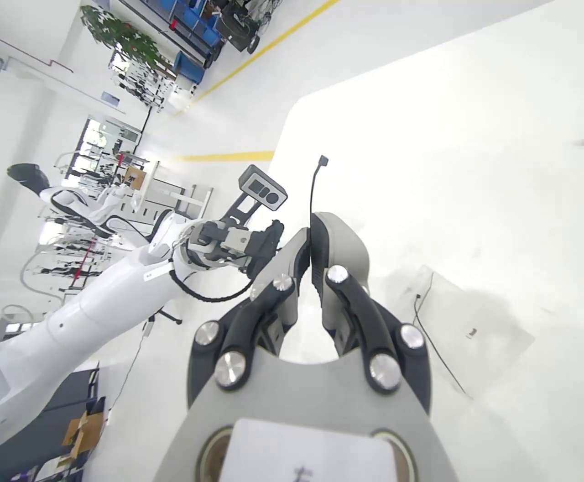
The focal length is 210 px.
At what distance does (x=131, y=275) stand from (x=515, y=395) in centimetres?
46.4

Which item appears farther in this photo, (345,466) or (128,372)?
(128,372)

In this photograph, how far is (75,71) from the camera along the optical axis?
14.230 ft

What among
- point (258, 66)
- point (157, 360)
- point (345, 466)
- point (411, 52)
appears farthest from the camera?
point (258, 66)

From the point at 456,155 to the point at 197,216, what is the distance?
2.928m

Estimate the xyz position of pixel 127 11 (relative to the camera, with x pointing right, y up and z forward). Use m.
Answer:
(-3.276, 3.831, 3.607)

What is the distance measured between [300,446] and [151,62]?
6308 millimetres

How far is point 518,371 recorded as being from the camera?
17.8 cm

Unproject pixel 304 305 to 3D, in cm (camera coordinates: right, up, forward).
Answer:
(-1.0, -13.8, 34.8)

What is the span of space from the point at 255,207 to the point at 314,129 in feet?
0.893

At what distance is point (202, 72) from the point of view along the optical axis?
4.401 meters

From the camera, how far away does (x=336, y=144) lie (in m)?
0.413

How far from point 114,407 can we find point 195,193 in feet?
10.650

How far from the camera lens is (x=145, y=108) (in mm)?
5290

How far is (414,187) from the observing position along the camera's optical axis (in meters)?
0.284

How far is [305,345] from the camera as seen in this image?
32.4 centimetres

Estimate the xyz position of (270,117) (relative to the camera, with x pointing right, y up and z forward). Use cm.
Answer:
(-40.8, 111.6, 209.6)

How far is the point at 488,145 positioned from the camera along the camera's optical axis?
24.1cm

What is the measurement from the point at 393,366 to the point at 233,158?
268.7 cm

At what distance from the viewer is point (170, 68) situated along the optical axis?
4.309 metres

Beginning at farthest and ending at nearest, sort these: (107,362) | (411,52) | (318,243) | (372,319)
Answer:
(107,362)
(411,52)
(318,243)
(372,319)

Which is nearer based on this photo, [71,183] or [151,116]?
[71,183]

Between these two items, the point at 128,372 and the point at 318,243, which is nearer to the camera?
the point at 318,243
